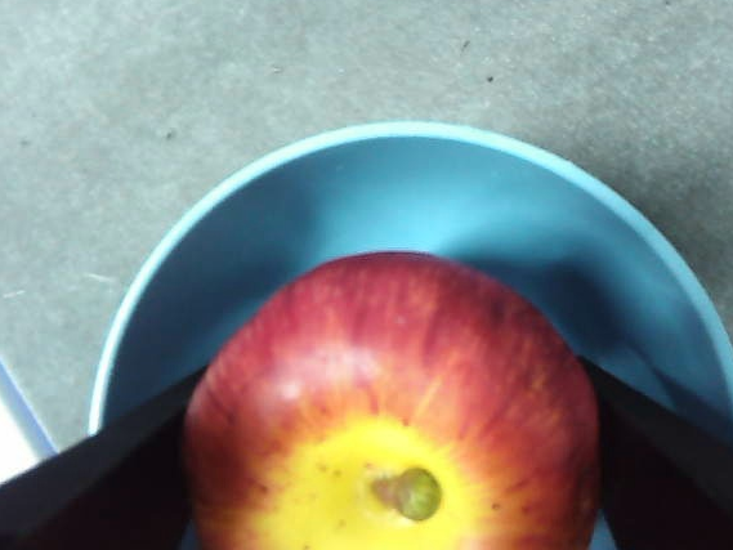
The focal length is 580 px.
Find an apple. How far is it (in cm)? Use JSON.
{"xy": [397, 405], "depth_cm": 7.8}
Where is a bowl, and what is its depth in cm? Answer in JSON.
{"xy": [486, 201], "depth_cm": 12.6}
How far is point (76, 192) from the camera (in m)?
0.181
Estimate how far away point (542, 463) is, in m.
0.079
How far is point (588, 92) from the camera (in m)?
0.161
